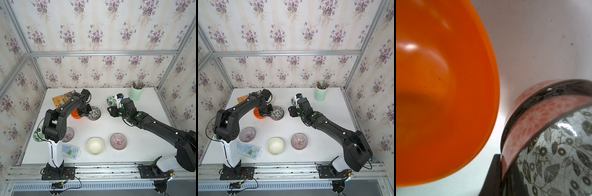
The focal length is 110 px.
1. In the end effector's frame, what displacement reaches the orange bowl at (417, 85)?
left: 7.5 centimetres, then up: 5.3 centimetres, then forward: 2.7 centimetres
